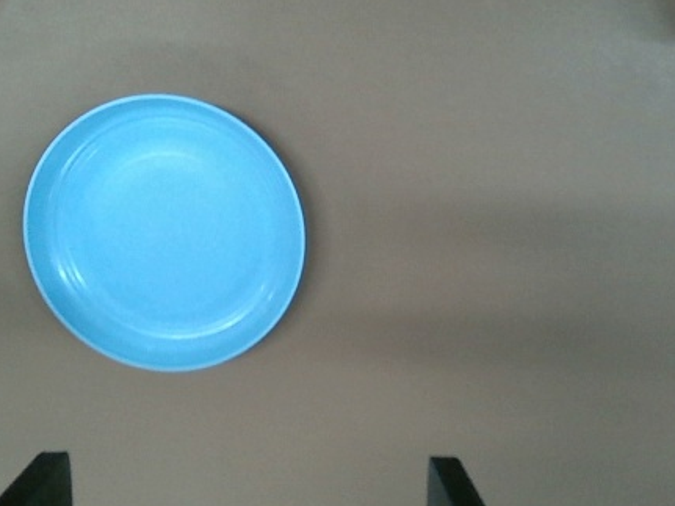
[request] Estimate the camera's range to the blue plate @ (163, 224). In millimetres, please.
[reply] Its depth is about 441 mm.
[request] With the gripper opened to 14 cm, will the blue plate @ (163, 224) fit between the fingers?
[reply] no
